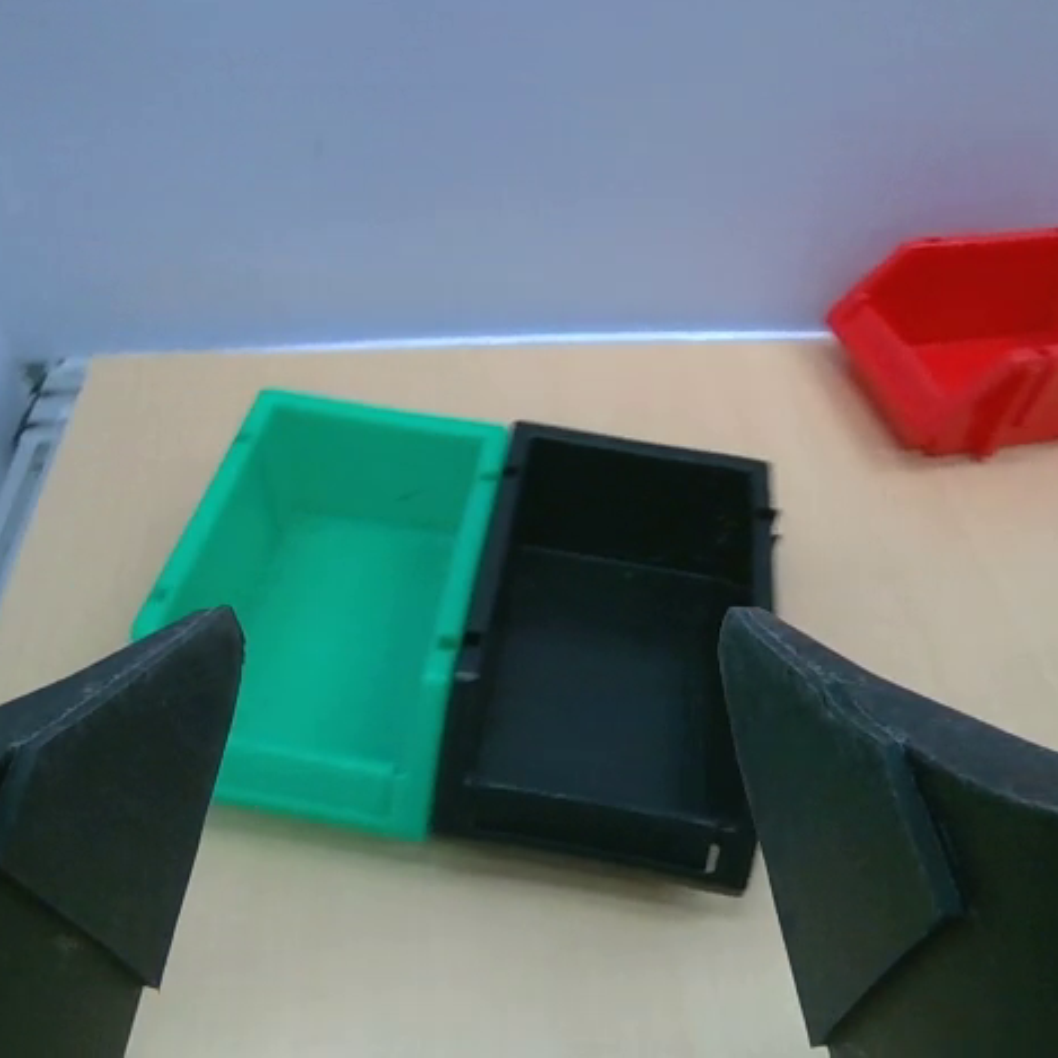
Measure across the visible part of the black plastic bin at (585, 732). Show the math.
Physical size: about 17.6 cm
Edges: (588, 856), (656, 448)
Size in the image = sqrt((656 - 588)^2 + (856 - 448)^2) = 414 px
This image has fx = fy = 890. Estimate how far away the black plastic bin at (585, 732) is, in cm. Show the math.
Distance = focal length * physical size / size in the image = 890 * 17.6 / 414 = 37.8 cm
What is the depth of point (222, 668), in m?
0.14
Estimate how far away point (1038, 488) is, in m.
0.50
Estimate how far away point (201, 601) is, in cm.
36.2
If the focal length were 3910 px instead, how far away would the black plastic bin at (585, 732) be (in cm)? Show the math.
Distance = focal length * physical size / size in the image = 3910 * 17.6 / 414 = 166.2 cm
